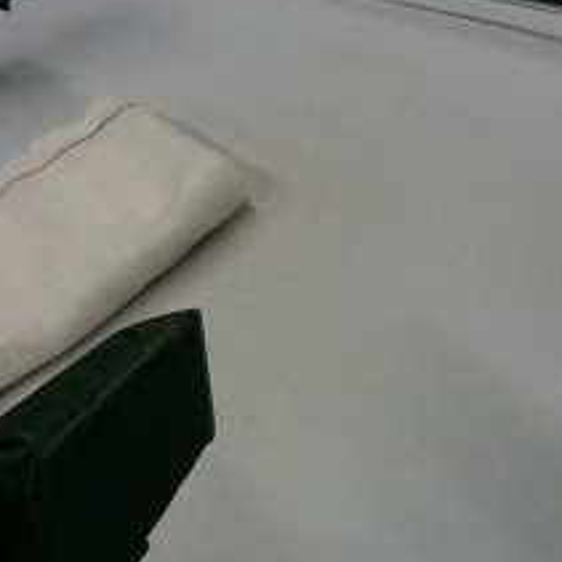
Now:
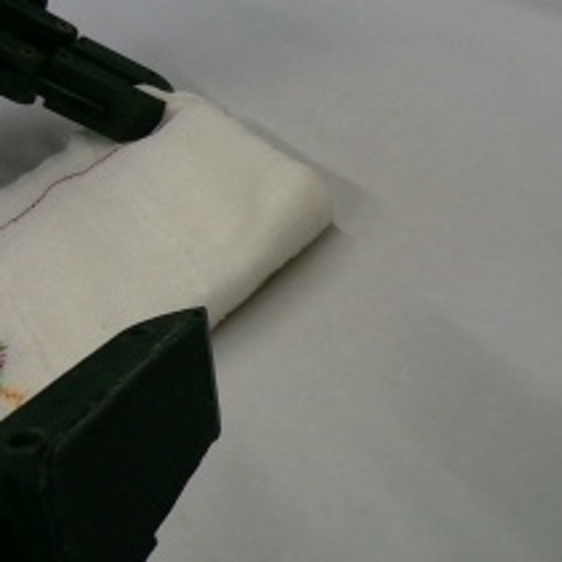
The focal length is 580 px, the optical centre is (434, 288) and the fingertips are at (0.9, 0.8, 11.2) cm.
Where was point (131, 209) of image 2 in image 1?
[76, 197]
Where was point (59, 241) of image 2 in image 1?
[13, 226]
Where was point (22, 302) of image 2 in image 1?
out of view
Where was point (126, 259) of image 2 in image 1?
[68, 236]
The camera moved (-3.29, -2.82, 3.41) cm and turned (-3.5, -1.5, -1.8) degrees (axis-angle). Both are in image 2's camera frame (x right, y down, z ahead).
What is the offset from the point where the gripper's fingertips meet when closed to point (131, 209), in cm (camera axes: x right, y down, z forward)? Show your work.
Match in image 1: (76, 197)
Lens distortion: small
Without the rotation = (76, 197) rotated by (3.5, 1.5, 1.8) degrees = (96, 151)
Parallax in y = 151 − 209 = -58 px
Pixels from centre = 151 − 288 = -137 px
Depth = (focal length × move down − pixels from centre × move ahead) ÷ parallax = (580 × (-2.82) − (-137) × 3.41) ÷ (-58) = (-1635.6 − (-467.17)) ÷ (-58) = -1168.43 ÷ (-58) = 20.1 cm
Right of the camera = (x − centre x) × depth ÷ focal length = (131 − 434) × 20.1 ÷ 580 = -10.5 cm
Down from the camera = (y − centre y) × depth ÷ focal length = (209 − 288) × 20.1 ÷ 580 = -2.7 cm
From the fingertips = (right, down, depth) − fingertips = (-10.5, -2.7, 20.1) − (0.9, 0.8, 11.2) = (-11.4, -3.5, 8.9) cm
Between the fingers? no
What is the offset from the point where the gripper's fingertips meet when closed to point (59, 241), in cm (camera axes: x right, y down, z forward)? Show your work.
Match in image 1: (13, 226)
Lens distortion: small
Without the rotation = (13, 226) rotated by (3.5, 1.5, 1.8) degrees = (35, 178)
Parallax in y = 178 − 241 = -63 px
Pixels from centre = 178 − 288 = -110 px
Depth = (focal length × move down − pixels from centre × move ahead) ÷ parallax = (580 × (-2.82) − (-110) × 3.41) ÷ (-63) = (-1635.6 − (-375.1)) ÷ (-63) = -1260.5 ÷ (-63) = 20.0 cm
Right of the camera = (x − centre x) × depth ÷ focal length = (59 − 434) × 20.0 ÷ 580 = -12.9 cm
Down from the camera = (y − centre y) × depth ÷ focal length = (241 − 288) × 20.0 ÷ 580 = -1.6 cm
From the fingertips = (right, down, depth) − fingertips = (-12.9, -1.6, 20.0) − (0.9, 0.8, 11.2) = (-13.8, -2.4, 8.8) cm
Between the fingers? no
